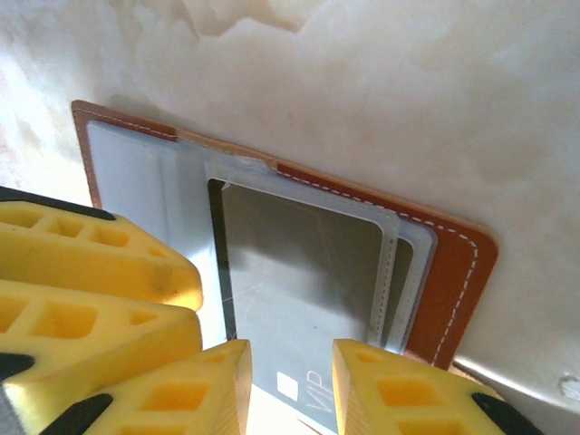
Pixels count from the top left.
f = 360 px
How much distance separates the camera from point 548,224? No need to be exact. Tell me briefly. -> 0.07 m, roughly.
Is point 359,405 out past 0.1 m from the camera? True or false? -> False.
Judging from the image, how far is point 24,149 from point 332,60? No need to be exact. Tell me briefly. -> Looks like 0.22 m.
nearer the camera? point 42,227 or point 23,40
Tell me briefly. -> The nearer one is point 42,227.
Which one's further back, point 471,92 or point 24,149? Tell me briefly. -> Point 24,149, it's more distant.
Need depth of point 332,60 from the camera. No need to be exact. Tell me briefly. -> Roughly 0.08 m from the viewpoint.
How far is point 42,227 located from point 471,92? No need to be exact. Tell me briefly. -> It comes to 0.11 m.
